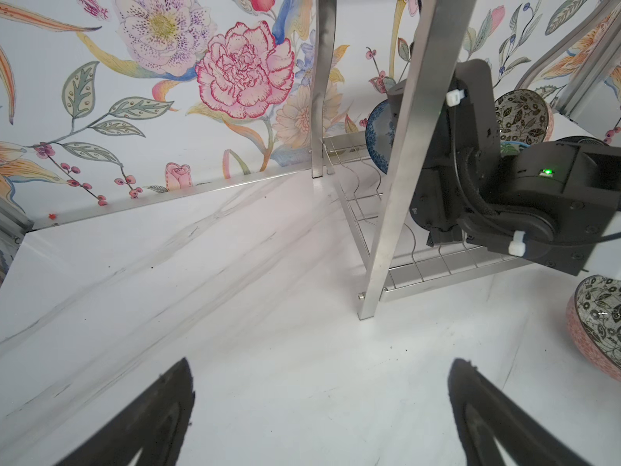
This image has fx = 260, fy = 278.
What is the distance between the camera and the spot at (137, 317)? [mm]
361
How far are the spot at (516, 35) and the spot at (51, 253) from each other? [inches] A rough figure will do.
36
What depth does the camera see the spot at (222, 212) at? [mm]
461
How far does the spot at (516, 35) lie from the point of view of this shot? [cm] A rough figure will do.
49
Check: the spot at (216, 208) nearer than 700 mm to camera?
yes
